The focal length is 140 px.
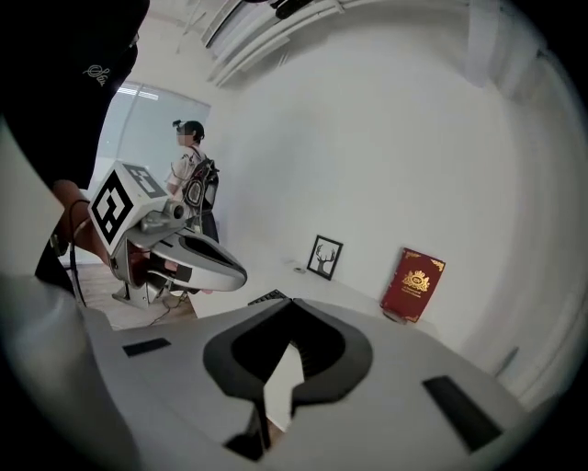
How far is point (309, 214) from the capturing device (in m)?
0.79

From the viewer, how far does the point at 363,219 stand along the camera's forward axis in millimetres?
613

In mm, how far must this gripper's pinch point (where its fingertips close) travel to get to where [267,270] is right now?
574

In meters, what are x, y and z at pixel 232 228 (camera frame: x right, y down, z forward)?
(-0.613, -0.020, 1.319)

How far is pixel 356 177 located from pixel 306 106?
0.66 m

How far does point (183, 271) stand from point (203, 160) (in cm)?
122.7

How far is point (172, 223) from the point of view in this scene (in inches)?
5.45

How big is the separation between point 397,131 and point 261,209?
38.58 inches

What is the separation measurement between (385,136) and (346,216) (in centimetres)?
44.1

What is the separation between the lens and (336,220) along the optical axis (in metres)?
0.69

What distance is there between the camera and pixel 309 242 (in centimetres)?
79.4

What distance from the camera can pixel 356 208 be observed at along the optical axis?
2.066ft

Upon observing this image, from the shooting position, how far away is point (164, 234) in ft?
0.40

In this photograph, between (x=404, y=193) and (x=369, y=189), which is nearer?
(x=404, y=193)

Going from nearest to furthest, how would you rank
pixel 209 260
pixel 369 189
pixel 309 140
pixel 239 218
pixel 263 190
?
pixel 209 260
pixel 369 189
pixel 309 140
pixel 263 190
pixel 239 218

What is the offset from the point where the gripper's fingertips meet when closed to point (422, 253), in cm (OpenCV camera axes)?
(50.4, 3.6, 31.8)

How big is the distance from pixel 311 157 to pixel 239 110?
56.70 inches

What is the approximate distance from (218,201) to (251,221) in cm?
77.9

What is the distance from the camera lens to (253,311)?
0.08 m

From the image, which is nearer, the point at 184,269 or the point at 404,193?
the point at 184,269

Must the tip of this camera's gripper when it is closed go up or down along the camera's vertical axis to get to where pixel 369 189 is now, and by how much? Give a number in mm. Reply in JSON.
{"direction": "up", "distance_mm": 247}

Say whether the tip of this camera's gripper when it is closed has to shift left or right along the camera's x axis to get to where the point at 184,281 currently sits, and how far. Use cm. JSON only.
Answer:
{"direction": "left", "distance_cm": 9.6}

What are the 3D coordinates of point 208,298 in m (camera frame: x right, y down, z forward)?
(-0.269, 0.212, 0.368)

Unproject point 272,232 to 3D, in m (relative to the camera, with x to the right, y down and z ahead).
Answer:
(-0.156, 0.011, 0.977)

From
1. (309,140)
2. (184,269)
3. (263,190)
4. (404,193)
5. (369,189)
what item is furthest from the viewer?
(263,190)

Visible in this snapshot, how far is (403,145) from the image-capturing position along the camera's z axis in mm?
471
